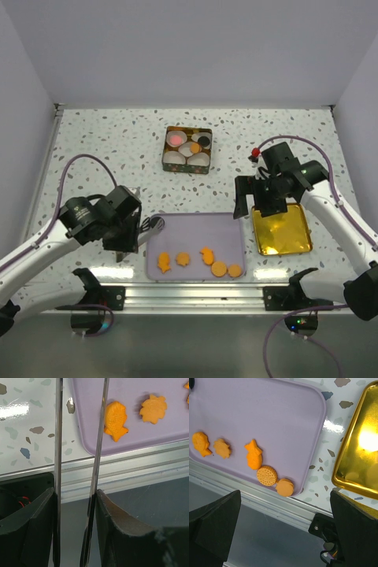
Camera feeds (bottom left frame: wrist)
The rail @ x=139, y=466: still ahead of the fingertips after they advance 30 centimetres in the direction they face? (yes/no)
No.
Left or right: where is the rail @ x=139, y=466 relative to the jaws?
For the rail @ x=139, y=466, it's right.
